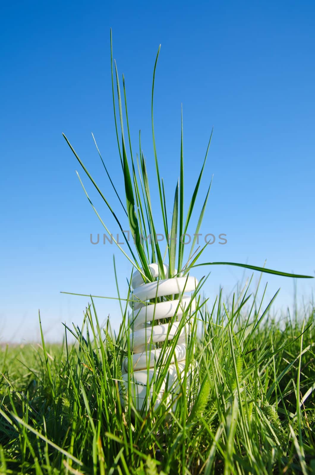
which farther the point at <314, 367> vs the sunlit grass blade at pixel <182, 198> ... The point at <314, 367>.
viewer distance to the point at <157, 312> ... 31.2cm.
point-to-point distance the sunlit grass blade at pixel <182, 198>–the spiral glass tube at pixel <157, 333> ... 10.7cm.
